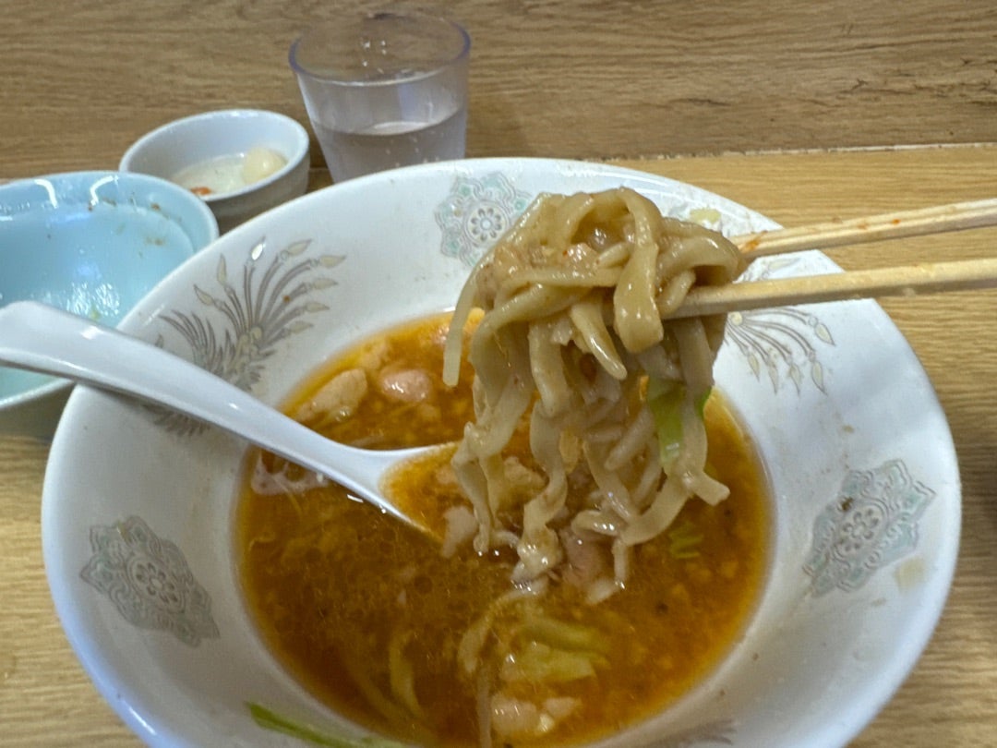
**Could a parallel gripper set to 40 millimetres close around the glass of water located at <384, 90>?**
No

